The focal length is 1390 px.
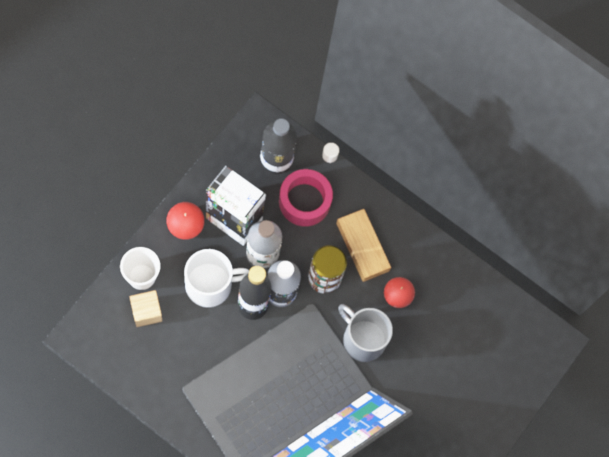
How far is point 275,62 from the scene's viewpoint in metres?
3.761

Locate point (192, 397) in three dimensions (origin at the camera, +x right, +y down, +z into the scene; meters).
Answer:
(-0.216, 0.324, 2.668)

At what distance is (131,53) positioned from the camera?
3.740m

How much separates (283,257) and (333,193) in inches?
6.67

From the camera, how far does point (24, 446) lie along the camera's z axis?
3.411 meters

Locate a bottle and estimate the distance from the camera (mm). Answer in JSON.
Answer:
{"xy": [278, 146], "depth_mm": 2697}

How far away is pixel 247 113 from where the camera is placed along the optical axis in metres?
2.862

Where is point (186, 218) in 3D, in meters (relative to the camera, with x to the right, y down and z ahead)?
(-0.232, -0.020, 2.715)

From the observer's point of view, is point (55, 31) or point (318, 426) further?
point (55, 31)

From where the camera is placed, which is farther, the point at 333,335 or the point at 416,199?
the point at 416,199

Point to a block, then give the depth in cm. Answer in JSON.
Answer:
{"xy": [145, 308], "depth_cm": 267.3}

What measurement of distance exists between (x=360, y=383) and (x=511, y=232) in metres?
0.912

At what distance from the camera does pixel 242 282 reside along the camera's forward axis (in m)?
2.600

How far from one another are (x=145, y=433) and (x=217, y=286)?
2.722 ft

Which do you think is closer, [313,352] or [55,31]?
[313,352]

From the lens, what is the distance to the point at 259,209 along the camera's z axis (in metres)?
2.668

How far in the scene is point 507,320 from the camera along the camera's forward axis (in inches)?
108.99

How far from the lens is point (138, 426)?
3.444 meters

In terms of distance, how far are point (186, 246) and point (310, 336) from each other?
1.011ft
